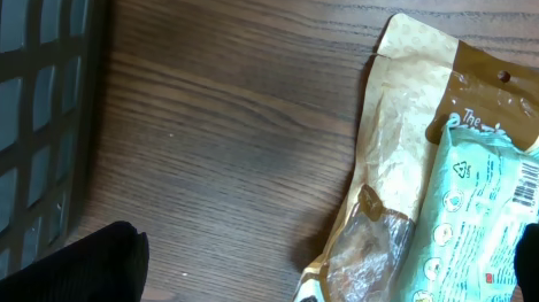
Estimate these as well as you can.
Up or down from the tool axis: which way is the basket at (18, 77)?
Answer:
Go up.
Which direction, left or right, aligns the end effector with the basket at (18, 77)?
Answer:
Easy: left.
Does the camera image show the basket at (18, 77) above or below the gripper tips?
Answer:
In the camera image, the basket at (18, 77) is above the gripper tips.
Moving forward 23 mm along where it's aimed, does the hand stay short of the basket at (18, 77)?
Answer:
yes
